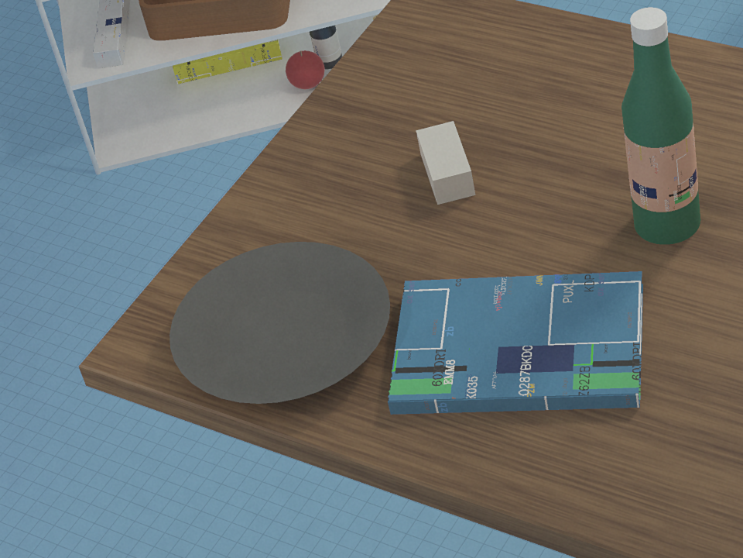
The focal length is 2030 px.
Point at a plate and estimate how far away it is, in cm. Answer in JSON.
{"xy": [279, 322], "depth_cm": 182.4}
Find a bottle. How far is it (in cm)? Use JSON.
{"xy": [659, 137], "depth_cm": 173.0}
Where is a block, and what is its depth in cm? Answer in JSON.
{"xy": [446, 163], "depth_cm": 190.1}
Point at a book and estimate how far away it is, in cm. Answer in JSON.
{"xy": [518, 344], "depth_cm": 173.7}
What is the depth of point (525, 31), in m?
2.074
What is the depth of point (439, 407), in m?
1.713
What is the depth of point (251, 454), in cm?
290.2
